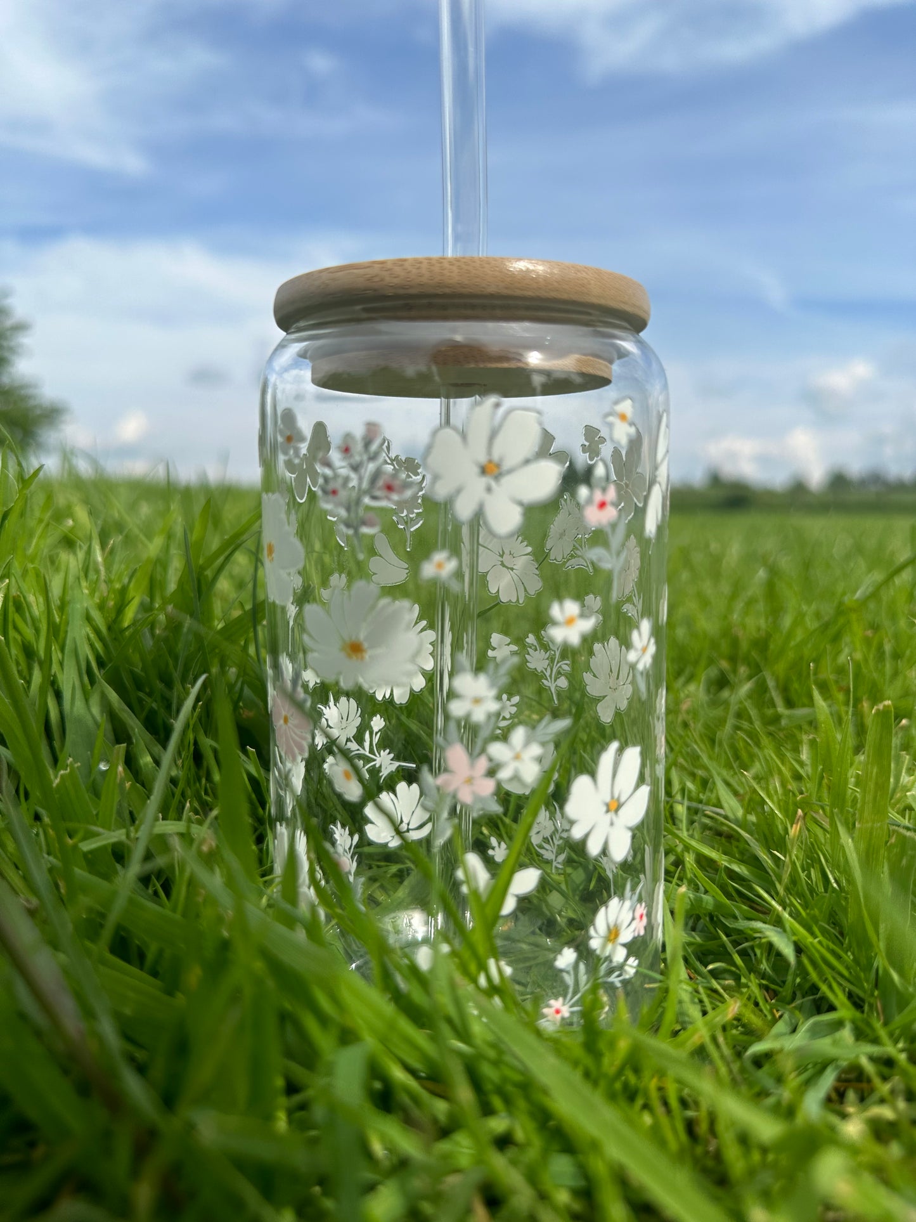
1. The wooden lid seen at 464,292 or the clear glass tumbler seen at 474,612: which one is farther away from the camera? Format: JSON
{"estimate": "clear glass tumbler"}
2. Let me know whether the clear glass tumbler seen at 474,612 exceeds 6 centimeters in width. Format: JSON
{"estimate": true}
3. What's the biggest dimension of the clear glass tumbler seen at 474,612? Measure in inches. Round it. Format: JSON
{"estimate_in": 6}
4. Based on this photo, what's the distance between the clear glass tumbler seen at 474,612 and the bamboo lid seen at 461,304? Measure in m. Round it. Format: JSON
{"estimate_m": 0.06}
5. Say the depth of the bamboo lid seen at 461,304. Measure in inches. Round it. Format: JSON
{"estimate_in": 9}
